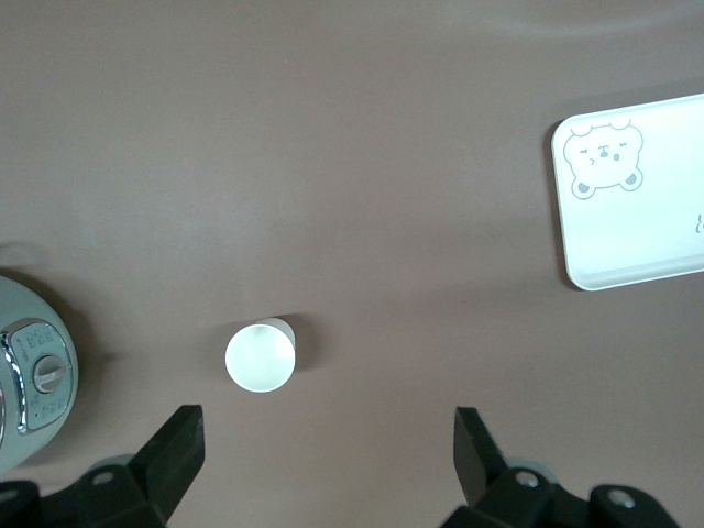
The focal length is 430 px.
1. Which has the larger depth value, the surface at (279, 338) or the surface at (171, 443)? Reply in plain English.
I'd go with the surface at (279, 338).
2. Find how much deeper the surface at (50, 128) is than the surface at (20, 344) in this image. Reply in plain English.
That's about 0.074 meters.
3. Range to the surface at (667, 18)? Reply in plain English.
0.524 meters or so.
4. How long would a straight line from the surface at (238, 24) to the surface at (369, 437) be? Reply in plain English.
It comes to 0.545 meters.
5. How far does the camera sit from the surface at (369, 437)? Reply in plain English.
The camera is 0.565 meters from the surface at (369, 437).
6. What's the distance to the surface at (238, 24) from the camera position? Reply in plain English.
0.510 meters.
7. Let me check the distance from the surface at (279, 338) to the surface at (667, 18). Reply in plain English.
0.609 meters or so.
